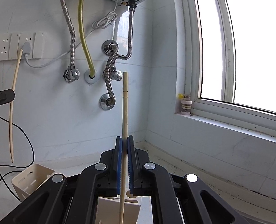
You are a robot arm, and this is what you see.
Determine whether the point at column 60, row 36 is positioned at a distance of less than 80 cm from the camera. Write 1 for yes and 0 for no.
1
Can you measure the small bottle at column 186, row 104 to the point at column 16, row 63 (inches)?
About 24.6 in.
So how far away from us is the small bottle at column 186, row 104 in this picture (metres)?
About 0.520 m.
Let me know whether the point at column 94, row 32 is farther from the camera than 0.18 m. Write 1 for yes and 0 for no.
1
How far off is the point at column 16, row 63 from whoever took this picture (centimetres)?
About 27.0 cm.
